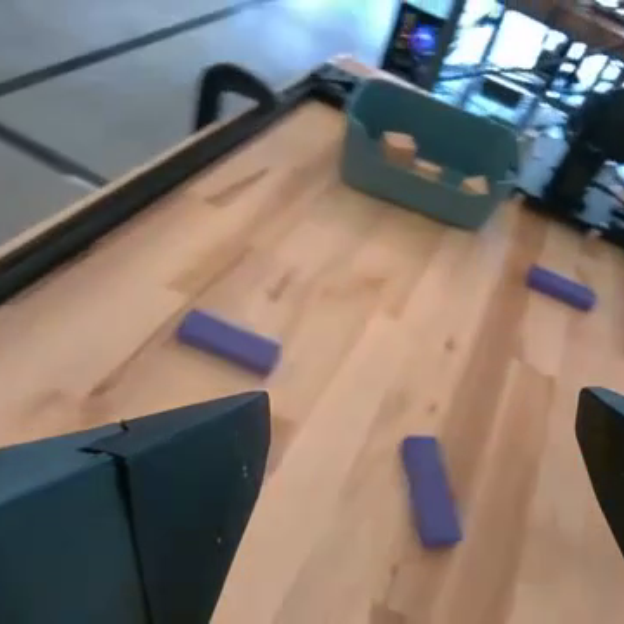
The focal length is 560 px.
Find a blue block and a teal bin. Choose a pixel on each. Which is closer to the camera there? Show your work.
Blue block: at (429, 487), depth ≈ 38.0 cm
Teal bin: at (463, 141), depth ≈ 69.0 cm
Compare the depths: 38.0 < 69.0
Closer to the camera: blue block
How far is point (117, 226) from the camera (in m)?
0.480
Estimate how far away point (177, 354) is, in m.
0.409
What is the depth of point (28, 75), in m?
2.076
